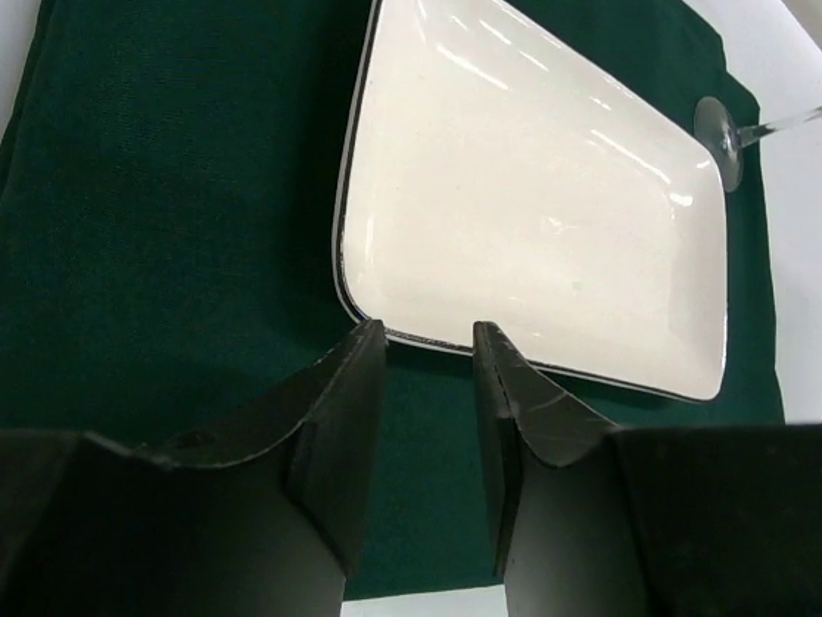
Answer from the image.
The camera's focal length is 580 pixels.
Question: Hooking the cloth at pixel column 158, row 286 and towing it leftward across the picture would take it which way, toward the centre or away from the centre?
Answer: away from the centre

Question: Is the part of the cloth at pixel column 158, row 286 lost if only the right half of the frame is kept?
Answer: yes

